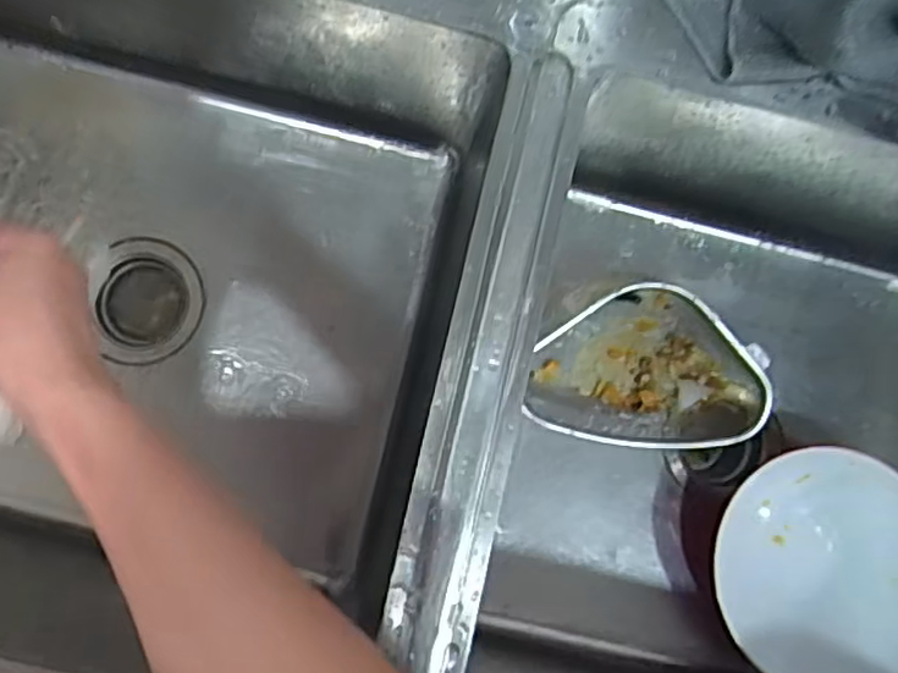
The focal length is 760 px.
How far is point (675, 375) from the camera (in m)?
0.613
